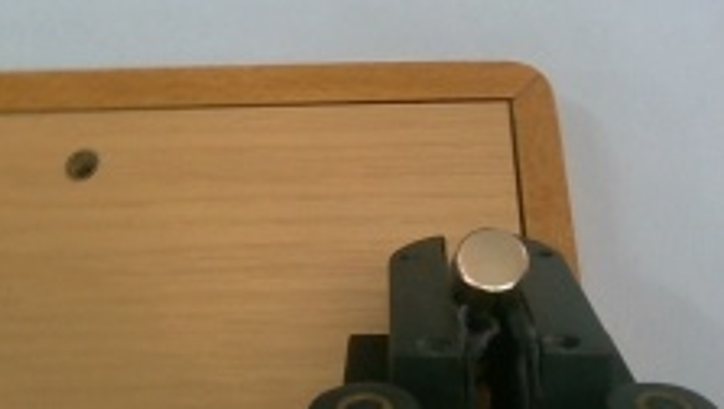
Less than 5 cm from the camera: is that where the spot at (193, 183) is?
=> No
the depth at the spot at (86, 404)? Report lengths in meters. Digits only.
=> 0.096
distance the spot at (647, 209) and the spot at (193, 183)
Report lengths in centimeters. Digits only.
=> 9.2
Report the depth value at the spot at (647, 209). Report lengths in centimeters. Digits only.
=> 14.5
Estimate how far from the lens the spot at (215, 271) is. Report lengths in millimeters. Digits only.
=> 105
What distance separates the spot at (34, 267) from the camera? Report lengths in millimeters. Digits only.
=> 108
